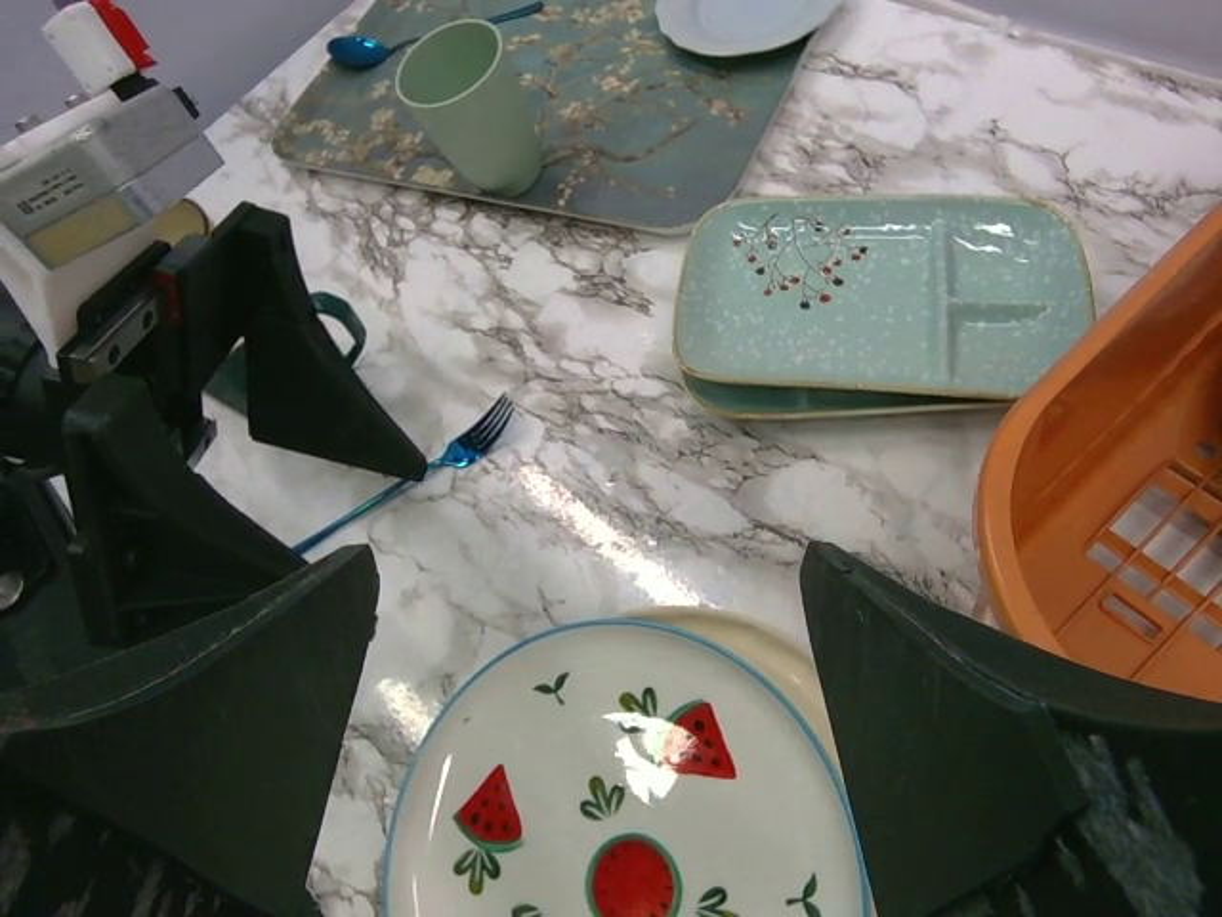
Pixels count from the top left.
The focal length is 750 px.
camera-nearest of the watermelon-patterned dish at [617, 772] and the plate at [951, 297]:
the watermelon-patterned dish
real length of the plate at [951, 297]:
0.22 m
